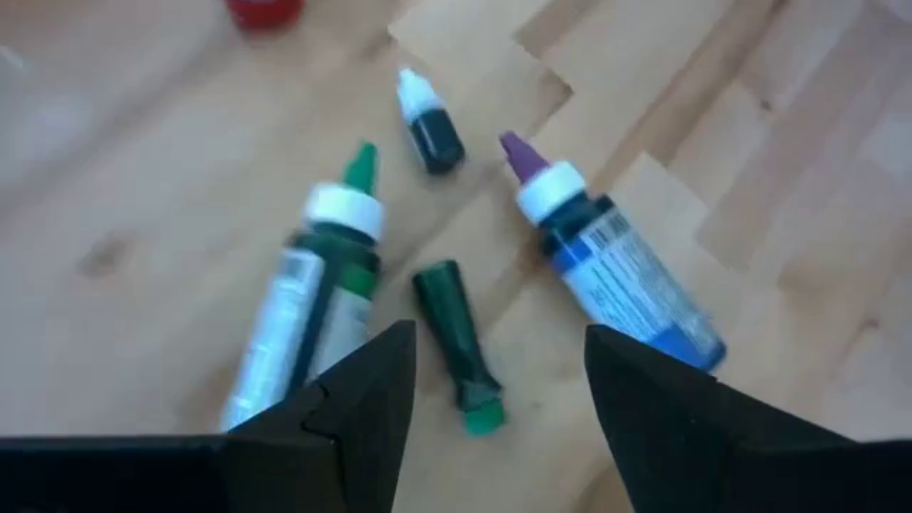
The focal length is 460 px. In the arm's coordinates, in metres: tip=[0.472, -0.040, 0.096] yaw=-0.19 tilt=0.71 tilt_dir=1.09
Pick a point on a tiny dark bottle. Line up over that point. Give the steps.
Tiny dark bottle: at (442, 150)
Going straight down, the gripper lands at: (447, 367)
Error right in the image ≈ -0.004 m
Error up in the image ≈ 0.086 m
Image right, in the arm's axes = (cos(yaw), sin(yaw)) = (cos(-0.19), sin(-0.19)) = (0.982, -0.189)
Image up, in the arm's axes = (-sin(yaw), cos(yaw)) = (0.189, 0.982)
Move = error right · image right + error up · image up = -0.004 · (0.982, -0.189) + 0.086 · (0.189, 0.982) = (0.012, 0.085) m
Goal = tip + move = (0.472, -0.040) + (0.012, 0.085) = (0.484, 0.045) m
Length of the move = √(0.012² + 0.085²) = 0.086 m
Lined up before the move (within 0.02 m)? 0.086 ≥ 0.02, so no
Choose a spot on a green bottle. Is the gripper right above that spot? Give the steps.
Green bottle: at (311, 325)
Going straight down, the gripper lands at: (447, 367)
Error right in the image ≈ -0.048 m
Error up in the image ≈ 0.010 m
Image right, in the arm's axes = (cos(yaw), sin(yaw)) = (cos(-0.19), sin(-0.19)) = (0.982, -0.189)
Image up, in the arm's axes = (-sin(yaw), cos(yaw)) = (0.189, 0.982)
Move = error right · image right + error up · image up = -0.048 · (0.982, -0.189) + 0.010 · (0.189, 0.982) = (-0.045, 0.019) m
Goal = tip + move = (0.472, -0.040) + (-0.045, 0.019) = (0.427, -0.021) m
Length of the move = √((-0.045)² + 0.019²) = 0.049 m
Lined up (within 0.02 m)? 0.049 ≥ 0.02, so no
